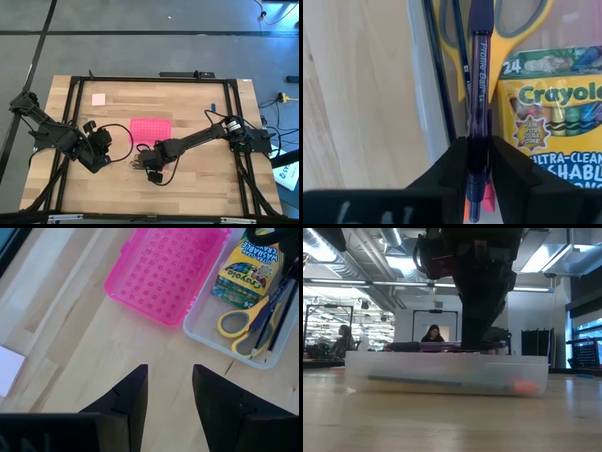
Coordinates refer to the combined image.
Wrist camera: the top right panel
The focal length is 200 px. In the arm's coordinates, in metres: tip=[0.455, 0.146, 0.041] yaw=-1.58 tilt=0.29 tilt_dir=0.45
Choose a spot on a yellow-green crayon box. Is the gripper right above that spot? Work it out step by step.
Yellow-green crayon box: at (568, 127)
Spot straight below the gripper: (483, 145)
Offset right in the picture ≈ 0.048 m
Offset up in the picture ≈ 0.009 m
Picture right, in the arm's axes = (cos(yaw), sin(yaw)) = (cos(-1.58), sin(-1.58)) = (-0.009, -1.000)
Picture up, in the arm's axes = (-sin(yaw), cos(yaw)) = (1.000, -0.009)
Move = offset right × picture right + offset up × picture up = 0.048 × (-0.009, -1.000) + 0.009 × (1.000, -0.009) = (0.009, -0.048) m
New position = tip + move = (0.455, 0.146) + (0.009, -0.048) = (0.464, 0.098) m
Length of the move = √(0.009² + (-0.048)²) = 0.049 m
Lined up (within 0.02 m)? 0.049 ≥ 0.02, so no
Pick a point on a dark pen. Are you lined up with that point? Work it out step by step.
Dark pen: at (478, 74)
Spot straight below the gripper: (483, 145)
Offset right in the picture ≈ -0.002 m
Offset up in the picture ≈ 0.037 m
Picture right, in the arm's axes = (cos(yaw), sin(yaw)) = (cos(-1.58), sin(-1.58)) = (-0.009, -1.000)
Picture up, in the arm's axes = (-sin(yaw), cos(yaw)) = (1.000, -0.009)
Move = offset right × picture right + offset up × picture up = -0.002 × (-0.009, -1.000) + 0.037 × (1.000, -0.009) = (0.037, 0.002) m
New position = tip + move = (0.455, 0.146) + (0.037, 0.002) = (0.492, 0.148) m
Length of the move = √(0.037² + 0.002²) = 0.037 m
Lined up (within 0.02 m)? 0.037 ≥ 0.02, so no
